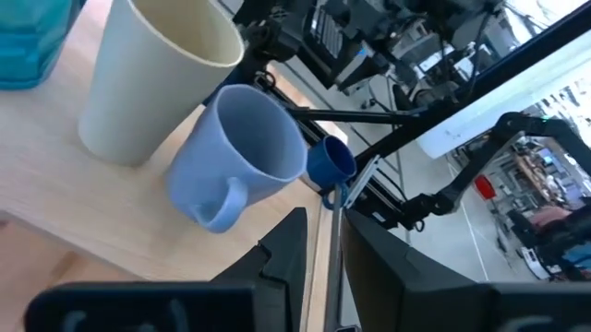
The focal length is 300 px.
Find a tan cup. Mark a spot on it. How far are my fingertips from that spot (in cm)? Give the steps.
Where the fingertips would meet: pixel (325, 221), depth ~ 11.0 cm
Tan cup: pixel (152, 77), depth ~ 17.7 cm
Forward = object depth - fingertip depth = 17.7 - 11.0 = 6.7 cm
Right of the fingertips ~ -9.7 cm
Down from the fingertips ~ -7.4 cm
Straight-line distance = sqrt(forward**2 + right**2 + down**2) = sqrt(6.7**2 + (-9.7)**2 + (-7.4)**2) = 13.9 cm
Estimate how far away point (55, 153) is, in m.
0.213
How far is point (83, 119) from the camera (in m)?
0.223
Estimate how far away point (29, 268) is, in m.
0.290
